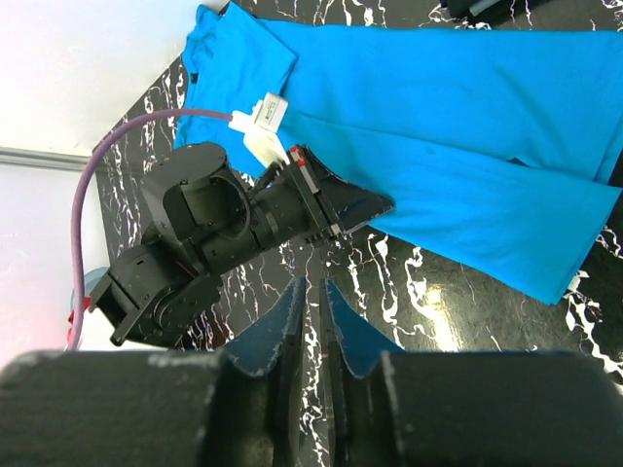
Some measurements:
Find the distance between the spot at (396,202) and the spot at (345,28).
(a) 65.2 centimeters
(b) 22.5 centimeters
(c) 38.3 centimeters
(b)
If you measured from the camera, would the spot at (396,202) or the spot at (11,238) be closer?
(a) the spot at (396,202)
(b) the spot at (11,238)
(a)
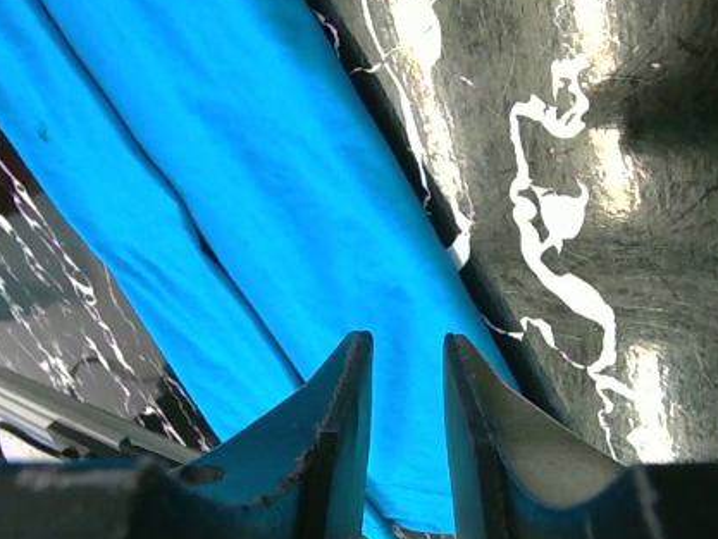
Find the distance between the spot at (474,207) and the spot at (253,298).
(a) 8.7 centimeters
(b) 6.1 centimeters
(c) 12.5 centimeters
(c)
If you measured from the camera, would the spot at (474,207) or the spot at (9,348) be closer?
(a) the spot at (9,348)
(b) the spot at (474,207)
(b)
